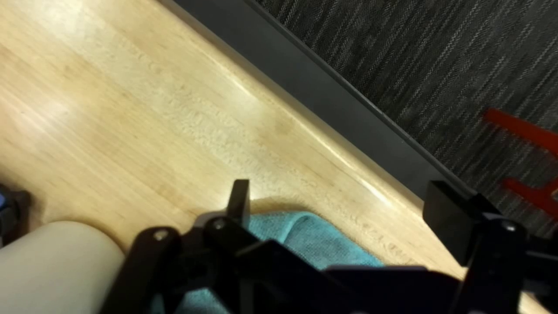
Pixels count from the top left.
what depth is the surface at (x=458, y=283) at
Measure in inches. Digits only.
Answer: 3.5
Less than 80 inches from the camera: is that where the surface at (x=443, y=154) is? Yes or no?
Answer: yes
which of the surface at (x=533, y=221) and the surface at (x=32, y=165) does the camera see from farther away
Answer: surface at (x=533, y=221)
Find the distance between the surface at (x=262, y=236) and the surface at (x=494, y=133). Measure in inches. Digits only.
Answer: 43.4
